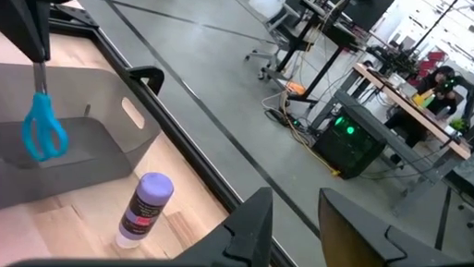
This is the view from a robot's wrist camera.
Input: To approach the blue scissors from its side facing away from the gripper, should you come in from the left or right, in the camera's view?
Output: left
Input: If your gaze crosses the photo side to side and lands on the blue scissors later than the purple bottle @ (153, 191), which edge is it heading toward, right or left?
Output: left
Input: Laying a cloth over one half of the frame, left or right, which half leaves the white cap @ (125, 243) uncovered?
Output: right
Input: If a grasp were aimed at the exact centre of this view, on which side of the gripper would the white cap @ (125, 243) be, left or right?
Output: left
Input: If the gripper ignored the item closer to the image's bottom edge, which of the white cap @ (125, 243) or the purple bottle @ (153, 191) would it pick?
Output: the purple bottle
